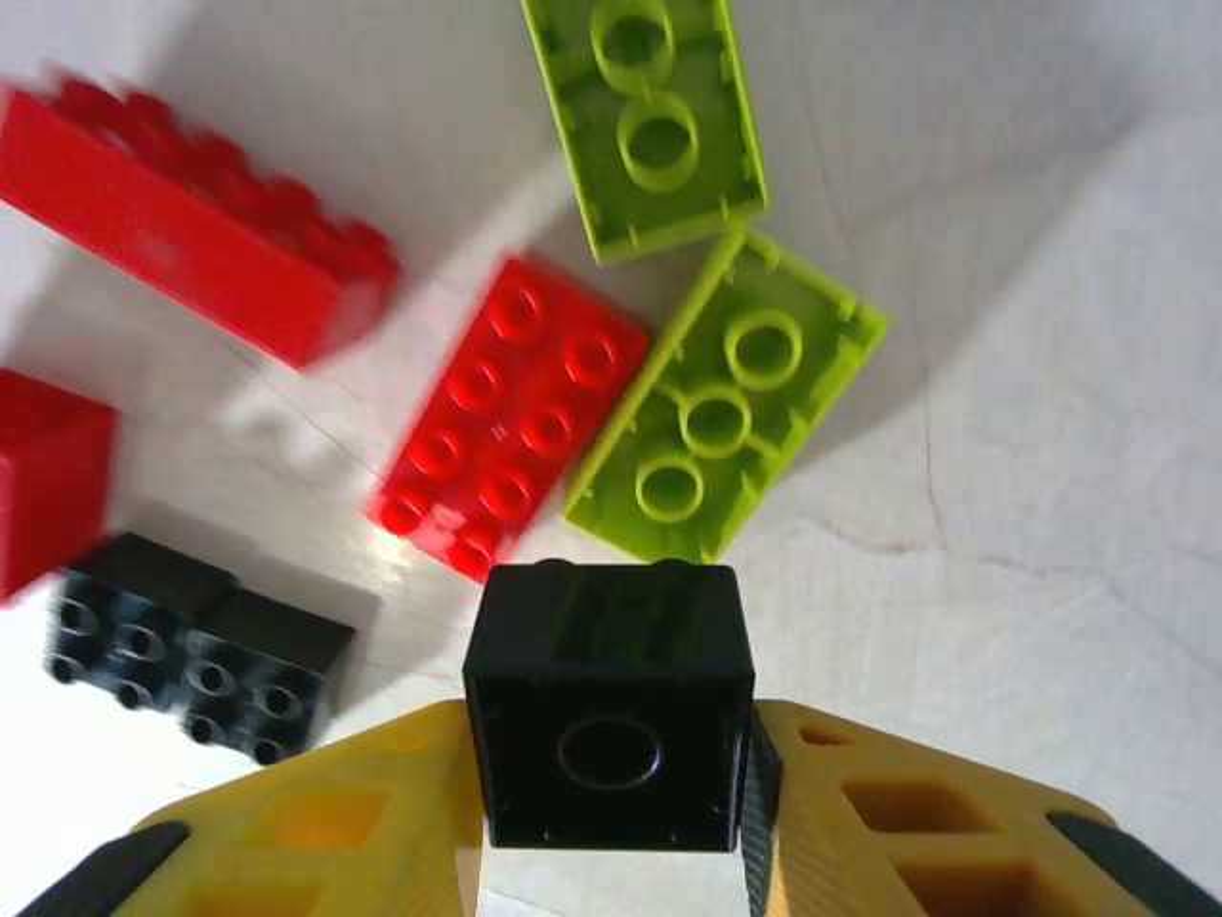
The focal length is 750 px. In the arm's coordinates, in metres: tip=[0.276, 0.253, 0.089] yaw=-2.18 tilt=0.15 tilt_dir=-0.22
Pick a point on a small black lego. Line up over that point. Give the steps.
Small black lego: at (608, 709)
Where the gripper would land: (614, 744)
Gap right in the image ≈ 0.000 m
Gap up in the image ≈ 0.012 m
Image right, in the arm's axes = (cos(yaw), sin(yaw)) = (cos(-2.18), sin(-2.18)) = (-0.572, -0.820)
Image up, in the arm's axes = (-sin(yaw), cos(yaw)) = (0.820, -0.572)
Move = gap right * image right + gap up * image up = 0.000 * (-0.572, -0.820) + 0.012 * (0.820, -0.572) = (0.010, -0.007) m
Goal = tip + move = (0.276, 0.253) + (0.010, -0.007) = (0.286, 0.246) m
Length of the move = sqrt(0.010^2 + (-0.007)^2) = 0.012 m
Lined up before moving (within 0.02 m)? 0.012 < 0.02, so yes
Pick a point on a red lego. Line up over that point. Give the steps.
Red lego: at (512, 417)
Where the gripper would land: (614, 744)
Gap right in the image ≈ -0.022 m
Gap up in the image ≈ 0.025 m
Image right, in the arm's axes = (cos(yaw), sin(yaw)) = (cos(-2.18), sin(-2.18)) = (-0.572, -0.820)
Image up, in the arm's axes = (-sin(yaw), cos(yaw)) = (0.820, -0.572)
Move = gap right * image right + gap up * image up = -0.022 * (-0.572, -0.820) + 0.025 * (0.820, -0.572) = (0.033, 0.004) m
Goal = tip + move = (0.276, 0.253) + (0.033, 0.004) = (0.309, 0.257) m
Length of the move = sqrt(0.033^2 + 0.004^2) = 0.033 m
Lined up before moving (within 0.02 m)? 0.033 >= 0.02, so no
